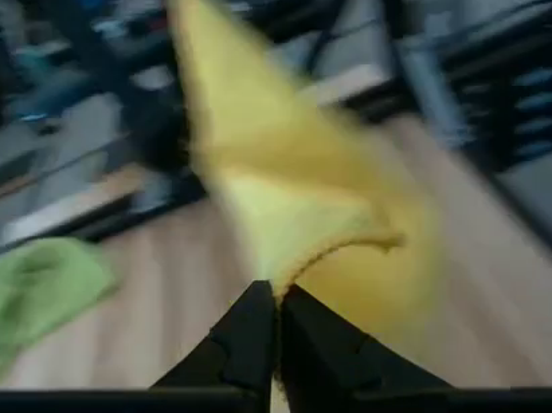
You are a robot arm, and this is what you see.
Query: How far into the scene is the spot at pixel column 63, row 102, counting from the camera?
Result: approximately 89.9 cm
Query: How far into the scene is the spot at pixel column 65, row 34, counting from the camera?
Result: approximately 52.6 cm
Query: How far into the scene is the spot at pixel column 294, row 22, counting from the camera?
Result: approximately 59.9 cm
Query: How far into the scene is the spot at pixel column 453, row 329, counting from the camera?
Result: approximately 39.9 cm
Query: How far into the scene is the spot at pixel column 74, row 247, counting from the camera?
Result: approximately 65.0 cm
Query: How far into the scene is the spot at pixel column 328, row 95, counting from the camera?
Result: approximately 72.7 cm
